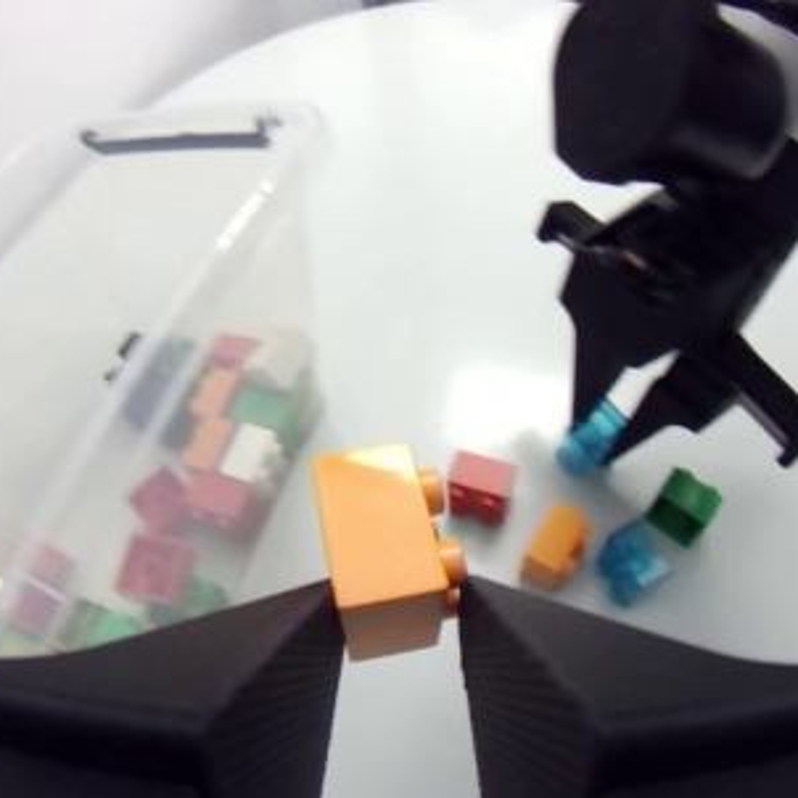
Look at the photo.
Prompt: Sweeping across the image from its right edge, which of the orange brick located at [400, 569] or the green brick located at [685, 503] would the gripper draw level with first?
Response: The green brick

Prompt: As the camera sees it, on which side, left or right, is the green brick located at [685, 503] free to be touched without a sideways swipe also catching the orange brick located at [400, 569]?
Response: Right

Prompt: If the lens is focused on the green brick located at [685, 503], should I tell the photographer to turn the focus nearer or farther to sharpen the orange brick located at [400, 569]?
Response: Nearer

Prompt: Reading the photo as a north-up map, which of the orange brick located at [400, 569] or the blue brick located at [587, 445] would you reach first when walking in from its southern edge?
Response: The orange brick

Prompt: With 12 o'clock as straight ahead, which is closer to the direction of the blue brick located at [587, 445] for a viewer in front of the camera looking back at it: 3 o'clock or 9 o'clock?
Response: 9 o'clock

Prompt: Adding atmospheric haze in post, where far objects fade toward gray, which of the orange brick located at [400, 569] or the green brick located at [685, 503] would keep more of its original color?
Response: The orange brick

